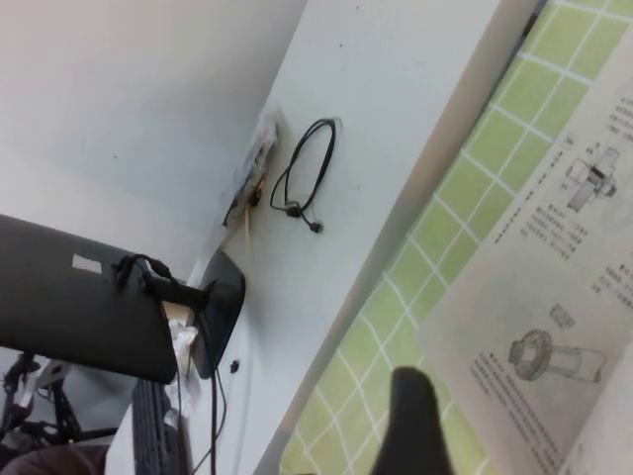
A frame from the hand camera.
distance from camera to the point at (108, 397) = 2.35 meters
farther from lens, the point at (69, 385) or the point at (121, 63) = the point at (69, 385)
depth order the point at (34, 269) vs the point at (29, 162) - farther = the point at (29, 162)
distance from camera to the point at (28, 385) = 2.05 meters
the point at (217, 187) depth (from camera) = 1.44 meters
